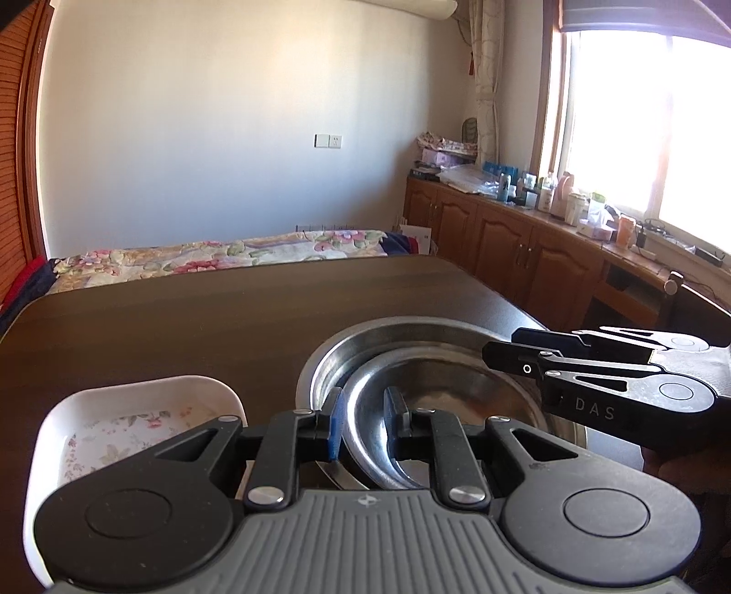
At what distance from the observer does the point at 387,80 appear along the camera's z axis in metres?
1.81

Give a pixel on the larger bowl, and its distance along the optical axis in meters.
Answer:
[365, 338], 0.196 meters

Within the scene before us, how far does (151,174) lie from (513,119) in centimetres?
219.5

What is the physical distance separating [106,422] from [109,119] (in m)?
2.12

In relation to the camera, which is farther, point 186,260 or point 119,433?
point 186,260

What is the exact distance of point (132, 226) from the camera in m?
1.66

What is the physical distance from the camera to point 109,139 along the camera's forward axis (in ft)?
4.39

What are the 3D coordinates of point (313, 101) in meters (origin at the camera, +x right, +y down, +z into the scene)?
(-0.336, -1.297, 1.738)

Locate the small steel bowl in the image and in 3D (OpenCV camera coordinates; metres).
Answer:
(438, 393), at (0.043, 0.048, 0.204)

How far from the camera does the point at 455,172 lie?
181.0cm

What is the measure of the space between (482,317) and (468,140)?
2193mm

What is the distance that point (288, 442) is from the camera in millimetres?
80

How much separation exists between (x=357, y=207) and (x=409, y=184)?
0.40 metres

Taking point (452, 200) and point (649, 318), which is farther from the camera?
point (452, 200)

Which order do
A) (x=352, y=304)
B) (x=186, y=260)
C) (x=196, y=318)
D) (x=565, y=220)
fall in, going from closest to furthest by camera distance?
(x=196, y=318) → (x=352, y=304) → (x=186, y=260) → (x=565, y=220)

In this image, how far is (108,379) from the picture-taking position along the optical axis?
0.729 feet

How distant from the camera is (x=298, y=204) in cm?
203.5

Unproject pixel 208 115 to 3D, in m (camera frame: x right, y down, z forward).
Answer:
(-0.925, -1.157, 1.548)

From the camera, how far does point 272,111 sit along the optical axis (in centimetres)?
168.4
